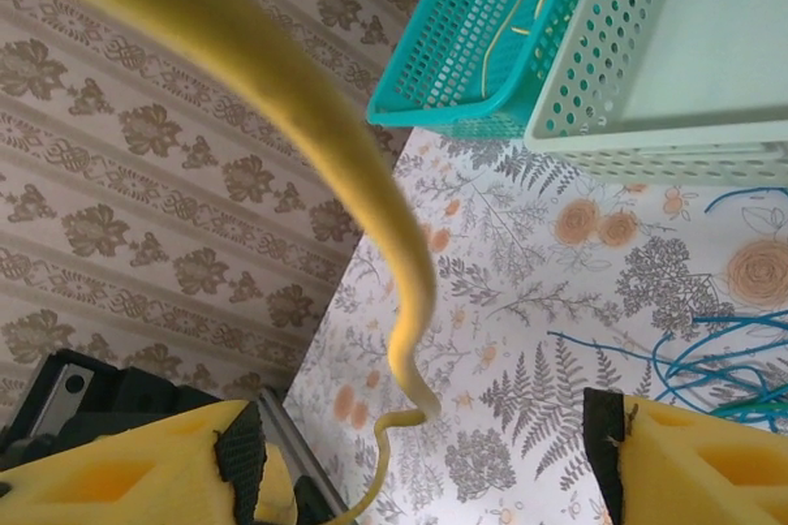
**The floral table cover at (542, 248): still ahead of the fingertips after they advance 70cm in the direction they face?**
No

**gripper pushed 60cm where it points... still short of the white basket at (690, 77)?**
No

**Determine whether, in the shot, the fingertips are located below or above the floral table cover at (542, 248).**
Below.

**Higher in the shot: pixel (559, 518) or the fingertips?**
The fingertips.

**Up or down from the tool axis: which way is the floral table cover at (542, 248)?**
Down.

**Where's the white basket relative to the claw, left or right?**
Right.

